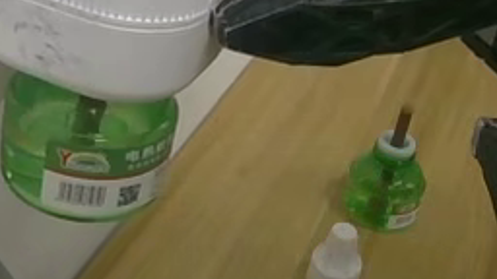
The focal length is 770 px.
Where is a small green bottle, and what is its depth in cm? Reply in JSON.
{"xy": [385, 188], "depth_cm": 41.2}
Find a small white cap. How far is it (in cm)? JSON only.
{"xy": [334, 272], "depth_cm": 37.2}
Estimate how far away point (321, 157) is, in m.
0.467
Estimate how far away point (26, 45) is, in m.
0.167
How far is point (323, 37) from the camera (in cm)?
15.8
